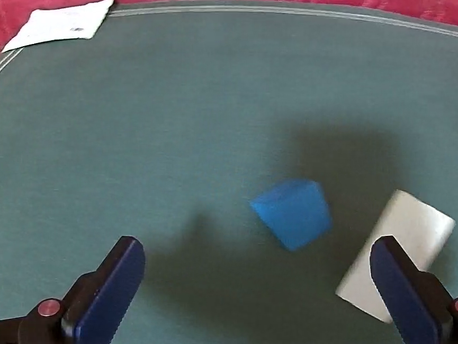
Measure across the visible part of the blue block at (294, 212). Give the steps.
Physical size ≈ 3.3 cm
Edge pixels: (269, 229), (323, 193)
Size in the image = sqrt((323 - 269)^2 + (229 - 193)^2) = 65 px
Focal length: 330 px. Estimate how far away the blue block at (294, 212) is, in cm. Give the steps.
Distance = focal length * physical size / size in the image = 330 * 3.3 / 65 = 16.8 cm
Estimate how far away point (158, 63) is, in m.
0.289
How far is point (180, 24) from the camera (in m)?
0.352
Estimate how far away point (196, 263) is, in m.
0.154
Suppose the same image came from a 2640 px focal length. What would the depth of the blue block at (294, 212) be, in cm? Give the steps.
Distance = focal length * physical size / size in the image = 2640 * 3.3 / 65 = 134.0 cm
